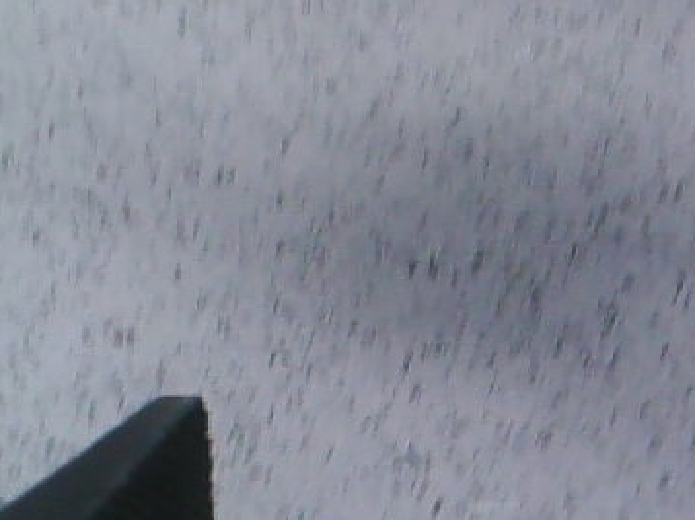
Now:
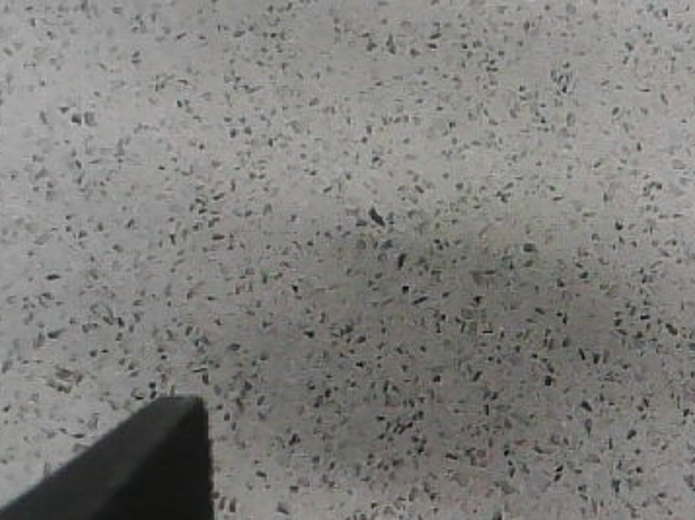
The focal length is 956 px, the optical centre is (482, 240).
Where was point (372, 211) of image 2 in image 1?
[407, 457]
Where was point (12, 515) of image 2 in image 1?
on the gripper
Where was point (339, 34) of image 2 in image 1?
[381, 258]
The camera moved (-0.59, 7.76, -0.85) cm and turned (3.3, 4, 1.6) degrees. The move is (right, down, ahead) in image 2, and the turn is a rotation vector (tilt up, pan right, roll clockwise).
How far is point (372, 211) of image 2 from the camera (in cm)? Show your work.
In image 1: (407, 457)
Lens distortion: small
Corrected for the turn = (407, 457) rotated by (-3.3, -4, -1.6) degrees = (345, 521)
Parallax in y = 521 − 211 = 310 px
Pixels from centre = 521 − 240 = 281 px
Depth = (focal length × move down − pixels from centre × move ahead) / parallax = (956 × 7.76 − 281 × (-0.85)) / 310 = (7418.56 − (-238.85)) / 310 = 7657.41 / 310 = 24.7 cm
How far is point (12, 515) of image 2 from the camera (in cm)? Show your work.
In image 1: it moves with the camera, so can't triangulate
Estimated depth ≈ 8.4 cm
